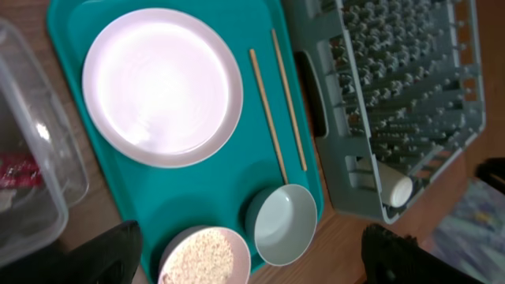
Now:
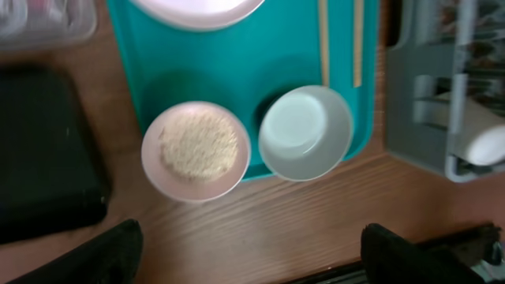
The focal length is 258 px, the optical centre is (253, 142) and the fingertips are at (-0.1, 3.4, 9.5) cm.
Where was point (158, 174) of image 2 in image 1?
out of view
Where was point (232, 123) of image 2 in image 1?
[222, 232]
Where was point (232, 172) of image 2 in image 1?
[233, 277]
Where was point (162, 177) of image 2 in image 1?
out of view
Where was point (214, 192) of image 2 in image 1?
out of view
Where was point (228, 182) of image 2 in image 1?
out of view
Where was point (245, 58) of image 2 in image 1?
[223, 175]
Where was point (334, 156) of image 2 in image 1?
[308, 232]
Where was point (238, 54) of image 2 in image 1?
[217, 174]
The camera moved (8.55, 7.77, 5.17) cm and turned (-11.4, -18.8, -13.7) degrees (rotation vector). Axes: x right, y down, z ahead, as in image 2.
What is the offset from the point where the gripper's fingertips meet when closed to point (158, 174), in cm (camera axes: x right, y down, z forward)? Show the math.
Same point in image 1: out of view, so can't triangulate
Depth by eye ≈ 30.2 cm
Right of the camera = (x − centre x) × depth ÷ focal length = (158 − 253) × 30.2 ÷ 258 = -11.1 cm
Down from the camera = (y − centre y) × depth ÷ focal length = (174 − 142) × 30.2 ÷ 258 = 3.7 cm
Offset = (right, down, depth) − fingertips = (-11.1, 3.7, 30.2) − (-0.1, 3.4, 9.5) = (-11.0, 0.3, 20.7) cm
Would the fingertips close on that exact spot? no
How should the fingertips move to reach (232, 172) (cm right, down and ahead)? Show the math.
Same point in image 1: (233, 277)
Lens distortion: small
Corrected for the turn = (233, 277) rotated by (11.4, 18.8, 13.7) degrees = (293, 220)
Shift in x = 293 − 232 = 61 px
Pixels from centre = 293 − 253 = 40 px
Depth = (focal length × move right − pixels from centre × move ahead) ÷ shift = (258 × 8.55 − 40 × 5.17) ÷ 61 = (2205.9 − 206.8) ÷ 61 = 1999.1 ÷ 61 = 32.8 cm
Right of the camera = (x − centre x) × depth ÷ focal length = (232 − 253) × 32.8 ÷ 258 = -2.7 cm
Down from the camera = (y − centre y) × depth ÷ focal length = (172 − 142) × 32.8 ÷ 258 = 3.8 cm
Offset = (right, down, depth) − fingertips = (-2.7, 3.8, 32.8) − (-0.1, 3.4, 9.5) = (-2.6, 0.4, 23.3) cm
Would the fingertips close on that exact spot? no
